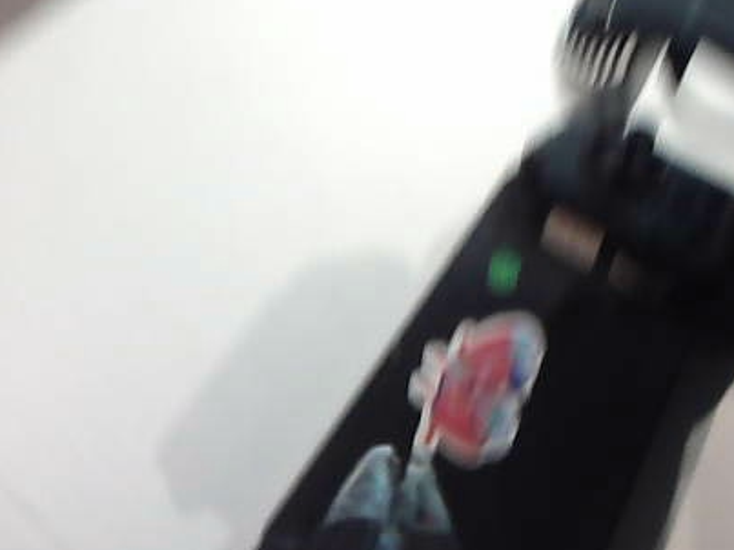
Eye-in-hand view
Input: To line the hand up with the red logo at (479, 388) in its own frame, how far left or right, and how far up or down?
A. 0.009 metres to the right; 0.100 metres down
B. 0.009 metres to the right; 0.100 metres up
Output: A. 0.009 metres to the right; 0.100 metres down
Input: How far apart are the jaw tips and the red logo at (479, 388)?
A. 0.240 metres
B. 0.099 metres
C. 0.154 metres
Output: C. 0.154 metres
